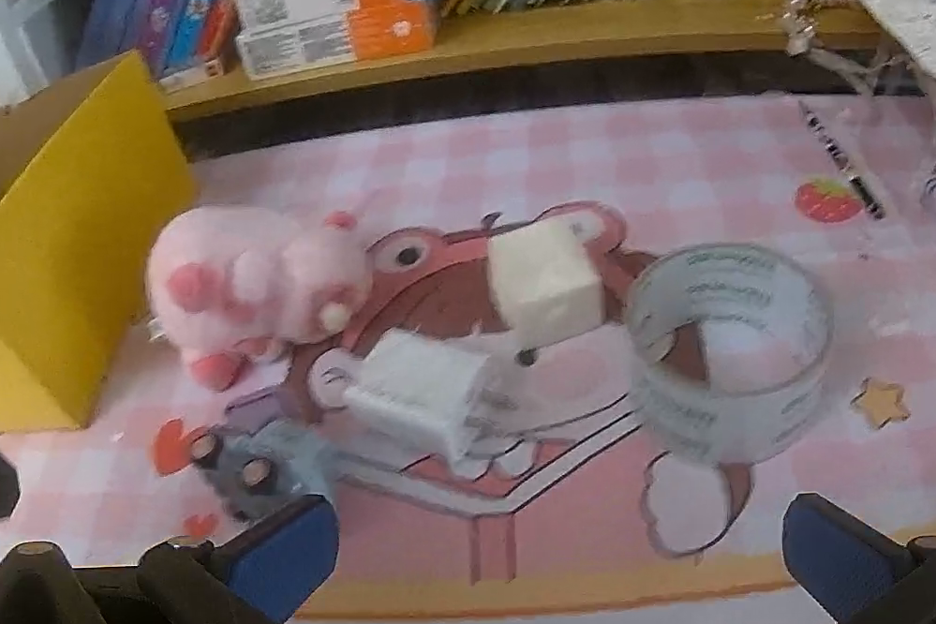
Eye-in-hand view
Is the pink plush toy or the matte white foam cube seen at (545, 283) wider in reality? the pink plush toy
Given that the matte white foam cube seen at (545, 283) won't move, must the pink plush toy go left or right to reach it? right
